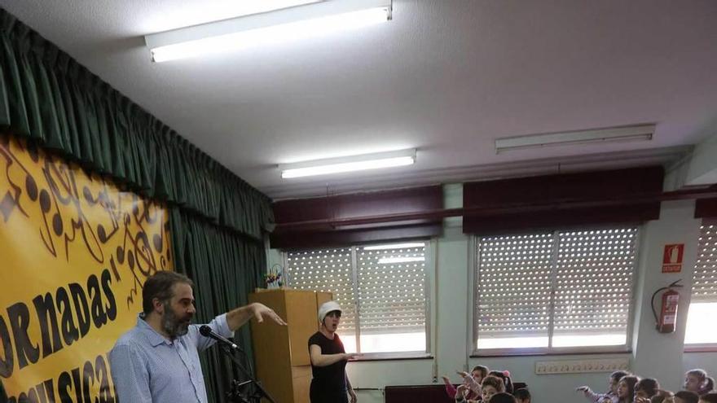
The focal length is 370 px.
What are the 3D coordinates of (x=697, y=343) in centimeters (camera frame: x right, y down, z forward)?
(380, 160, 416)

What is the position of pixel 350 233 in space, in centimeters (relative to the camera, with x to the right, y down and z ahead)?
(-9, 38, 443)

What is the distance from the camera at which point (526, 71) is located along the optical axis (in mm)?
2115

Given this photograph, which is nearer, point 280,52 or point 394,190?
point 280,52

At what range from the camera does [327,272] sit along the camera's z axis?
465cm

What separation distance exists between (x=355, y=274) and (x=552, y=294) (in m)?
2.31

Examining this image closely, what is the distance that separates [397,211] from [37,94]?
10.7 feet

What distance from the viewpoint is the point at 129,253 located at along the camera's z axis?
2.23 m

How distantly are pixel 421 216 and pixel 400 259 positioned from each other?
68 cm

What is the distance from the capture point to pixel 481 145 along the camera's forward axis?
3.26 m

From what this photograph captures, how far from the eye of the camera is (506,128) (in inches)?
115

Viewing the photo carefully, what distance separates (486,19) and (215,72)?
137 centimetres

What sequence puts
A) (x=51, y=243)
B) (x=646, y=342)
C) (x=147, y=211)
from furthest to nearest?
(x=646, y=342)
(x=147, y=211)
(x=51, y=243)

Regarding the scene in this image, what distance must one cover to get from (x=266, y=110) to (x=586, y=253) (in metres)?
3.87

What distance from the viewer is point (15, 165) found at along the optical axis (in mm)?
1530

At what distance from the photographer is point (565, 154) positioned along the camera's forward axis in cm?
355

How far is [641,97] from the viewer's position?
2465 mm

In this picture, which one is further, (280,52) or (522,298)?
(522,298)

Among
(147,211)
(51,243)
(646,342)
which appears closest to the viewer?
(51,243)

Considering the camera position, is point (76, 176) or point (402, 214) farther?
point (402, 214)

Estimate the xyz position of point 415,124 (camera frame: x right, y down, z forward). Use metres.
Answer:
(0.43, -0.58, 2.79)

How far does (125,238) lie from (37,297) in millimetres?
691

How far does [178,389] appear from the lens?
4.84 feet
